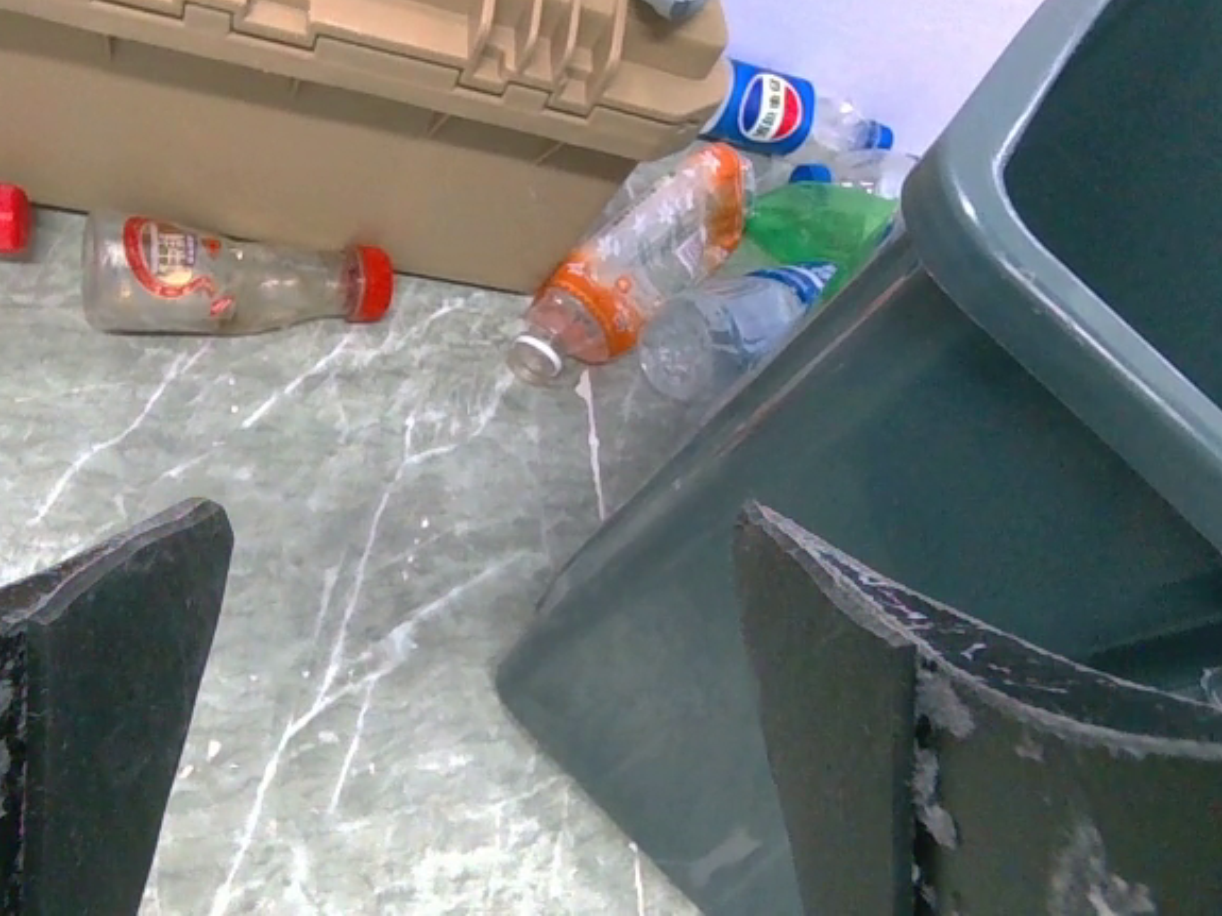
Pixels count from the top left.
For this photo, is the tan toolbox or the bin at (x=1082, y=415) closer to the camera? The bin.
What size is the red-labelled bottle at (x=181, y=279) along its longest edge? About 14.8 cm.
What is the distance between the camera and the red-labelled bottle at (x=181, y=279)? About 42.2 cm.
How much distance lies between the red-labelled bottle at (x=181, y=279) and the bin at (x=1082, y=415), point to point? About 37.3 cm.
